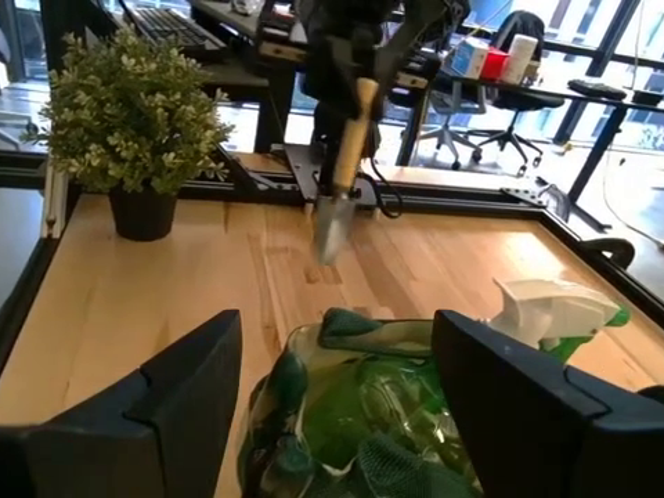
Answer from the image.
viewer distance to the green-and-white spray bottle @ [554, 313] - 221mm
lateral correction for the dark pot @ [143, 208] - left
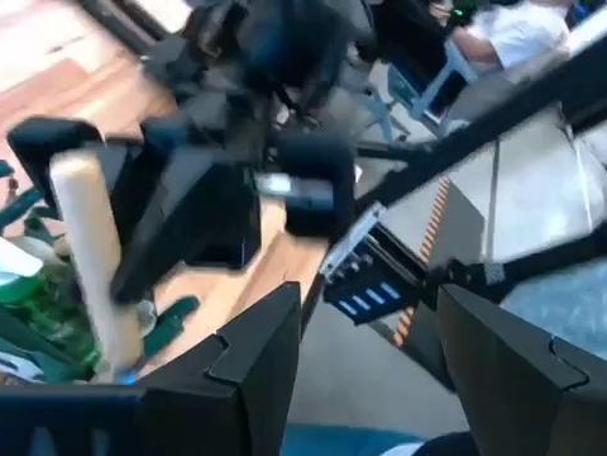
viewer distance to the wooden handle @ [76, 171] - 149mm
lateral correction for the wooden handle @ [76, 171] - left
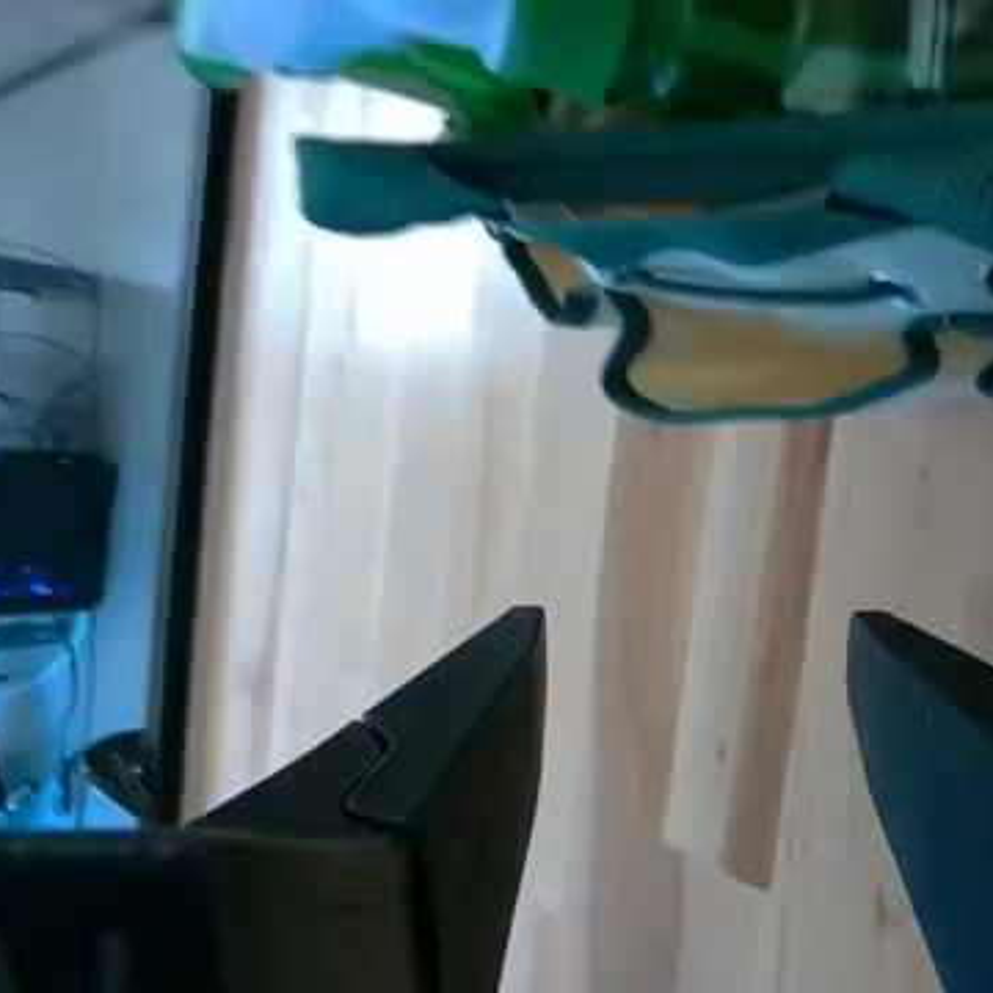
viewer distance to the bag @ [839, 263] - 147mm
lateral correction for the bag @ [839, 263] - right
